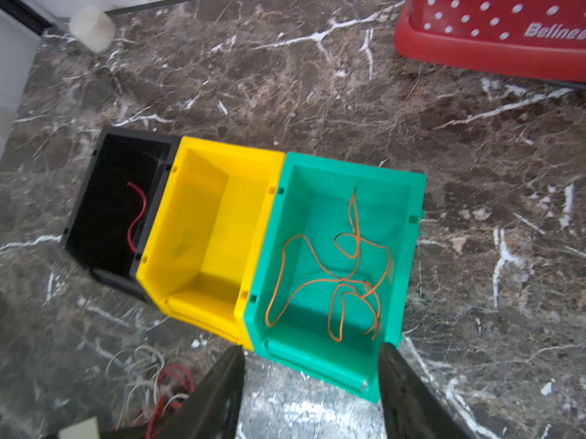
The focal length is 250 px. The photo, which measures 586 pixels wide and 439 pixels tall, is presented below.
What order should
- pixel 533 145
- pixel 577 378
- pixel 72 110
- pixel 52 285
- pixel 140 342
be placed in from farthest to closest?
1. pixel 72 110
2. pixel 52 285
3. pixel 140 342
4. pixel 533 145
5. pixel 577 378

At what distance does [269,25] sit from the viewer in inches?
14.24

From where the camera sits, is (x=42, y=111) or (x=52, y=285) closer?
(x=52, y=285)

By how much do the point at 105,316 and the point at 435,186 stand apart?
45.1 centimetres

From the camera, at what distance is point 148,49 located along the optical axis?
43.5 centimetres

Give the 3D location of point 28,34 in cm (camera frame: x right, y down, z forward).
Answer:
(-57.1, -37.3, 57.3)

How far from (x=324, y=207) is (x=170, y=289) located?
190 mm

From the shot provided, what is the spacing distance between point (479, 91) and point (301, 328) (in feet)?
1.008

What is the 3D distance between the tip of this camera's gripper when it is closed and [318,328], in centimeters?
17.5

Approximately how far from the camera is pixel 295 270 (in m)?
0.278

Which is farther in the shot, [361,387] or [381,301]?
[381,301]

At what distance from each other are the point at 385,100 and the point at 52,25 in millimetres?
696

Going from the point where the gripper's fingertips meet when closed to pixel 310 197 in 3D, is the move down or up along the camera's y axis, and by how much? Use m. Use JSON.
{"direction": "up", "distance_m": 0.074}

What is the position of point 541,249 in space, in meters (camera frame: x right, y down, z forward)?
(0.230, 0.026, 0.212)

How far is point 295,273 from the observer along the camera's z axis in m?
0.278

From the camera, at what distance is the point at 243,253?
30.5 cm

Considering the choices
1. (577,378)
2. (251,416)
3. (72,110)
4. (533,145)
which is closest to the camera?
(577,378)

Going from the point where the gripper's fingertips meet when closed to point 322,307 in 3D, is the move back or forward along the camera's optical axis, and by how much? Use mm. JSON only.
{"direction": "forward", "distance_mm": 167}

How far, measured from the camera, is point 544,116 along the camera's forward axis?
0.752 ft

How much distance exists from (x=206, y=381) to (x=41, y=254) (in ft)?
1.664

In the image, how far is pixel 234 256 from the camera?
1.009 ft

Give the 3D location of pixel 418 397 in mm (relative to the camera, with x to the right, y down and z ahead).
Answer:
(35, 46, 66)

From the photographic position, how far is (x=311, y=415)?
251 mm

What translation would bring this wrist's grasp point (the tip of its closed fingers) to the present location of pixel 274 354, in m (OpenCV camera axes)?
(-0.024, 0.069, 0.141)

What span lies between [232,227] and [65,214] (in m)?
0.308

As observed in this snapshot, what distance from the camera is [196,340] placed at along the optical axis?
1.009 feet

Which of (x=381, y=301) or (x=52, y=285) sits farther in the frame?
(x=52, y=285)
